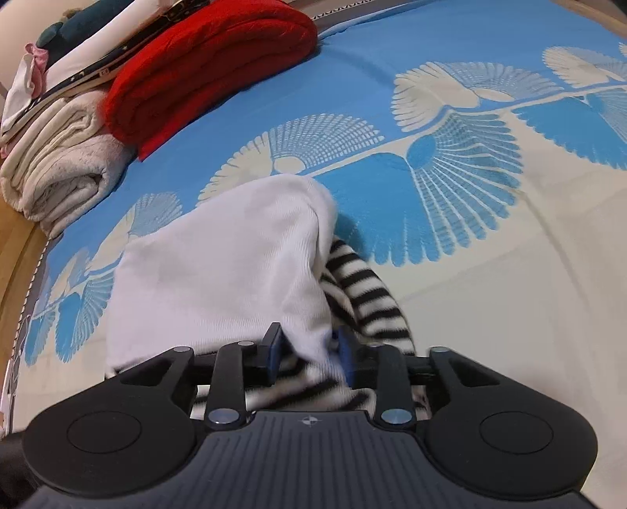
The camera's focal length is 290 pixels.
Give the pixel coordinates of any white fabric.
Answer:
x=220, y=274
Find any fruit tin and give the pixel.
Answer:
no fruit tin in this image
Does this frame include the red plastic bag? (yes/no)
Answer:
no
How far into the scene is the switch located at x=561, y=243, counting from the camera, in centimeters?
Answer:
not in this picture
